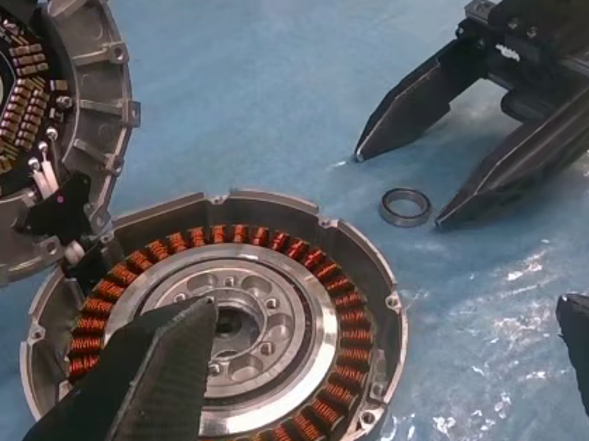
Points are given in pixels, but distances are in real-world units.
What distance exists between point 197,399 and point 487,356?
0.118 m

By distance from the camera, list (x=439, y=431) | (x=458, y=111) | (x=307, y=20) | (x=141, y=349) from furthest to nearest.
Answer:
(x=307, y=20)
(x=458, y=111)
(x=439, y=431)
(x=141, y=349)

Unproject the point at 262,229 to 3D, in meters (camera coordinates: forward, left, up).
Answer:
(0.172, 0.010, -0.003)

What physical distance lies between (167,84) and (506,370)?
21.3cm

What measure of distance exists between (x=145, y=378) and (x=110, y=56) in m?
0.113

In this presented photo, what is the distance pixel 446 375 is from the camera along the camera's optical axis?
6.84 inches

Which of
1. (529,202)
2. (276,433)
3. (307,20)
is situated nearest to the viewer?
(276,433)

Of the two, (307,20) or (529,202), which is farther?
(307,20)

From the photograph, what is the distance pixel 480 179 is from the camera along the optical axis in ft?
0.691

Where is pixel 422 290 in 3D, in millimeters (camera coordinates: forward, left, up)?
(199, -47, -26)

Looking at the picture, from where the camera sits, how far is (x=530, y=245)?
0.714 ft

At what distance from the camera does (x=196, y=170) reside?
242mm

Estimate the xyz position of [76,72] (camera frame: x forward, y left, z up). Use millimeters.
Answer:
(152, 58, 39)

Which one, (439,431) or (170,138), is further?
(170,138)

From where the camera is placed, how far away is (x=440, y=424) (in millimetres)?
161

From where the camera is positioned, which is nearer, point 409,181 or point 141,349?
point 141,349

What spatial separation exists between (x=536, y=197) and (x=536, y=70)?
5.4cm

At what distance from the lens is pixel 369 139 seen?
249 mm

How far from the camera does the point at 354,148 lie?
25.9 centimetres

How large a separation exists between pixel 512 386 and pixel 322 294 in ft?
0.239

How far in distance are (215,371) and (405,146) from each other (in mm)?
161

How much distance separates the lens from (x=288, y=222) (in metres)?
0.171

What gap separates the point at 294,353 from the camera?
14.1 centimetres
